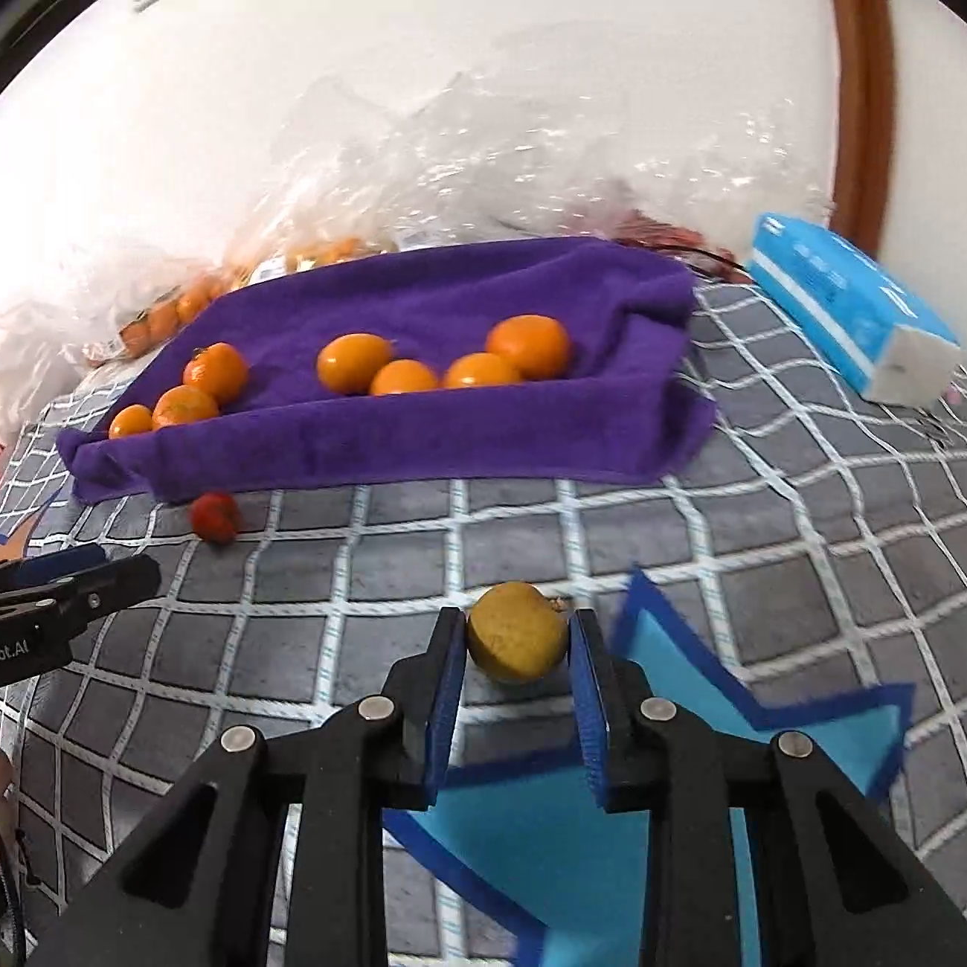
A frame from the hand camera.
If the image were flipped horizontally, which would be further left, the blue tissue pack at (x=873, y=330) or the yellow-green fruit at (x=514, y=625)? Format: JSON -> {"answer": "the blue tissue pack"}
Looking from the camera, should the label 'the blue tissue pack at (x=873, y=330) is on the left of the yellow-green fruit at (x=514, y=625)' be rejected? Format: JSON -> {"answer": "yes"}
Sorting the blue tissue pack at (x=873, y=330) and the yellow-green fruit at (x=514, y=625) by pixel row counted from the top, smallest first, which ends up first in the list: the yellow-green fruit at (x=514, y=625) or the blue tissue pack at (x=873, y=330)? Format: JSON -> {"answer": "the blue tissue pack"}
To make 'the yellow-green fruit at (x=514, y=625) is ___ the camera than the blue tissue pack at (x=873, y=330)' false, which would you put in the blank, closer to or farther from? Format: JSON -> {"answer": "farther from"}
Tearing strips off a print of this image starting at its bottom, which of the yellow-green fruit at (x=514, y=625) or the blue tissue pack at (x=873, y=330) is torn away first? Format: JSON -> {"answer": "the yellow-green fruit"}
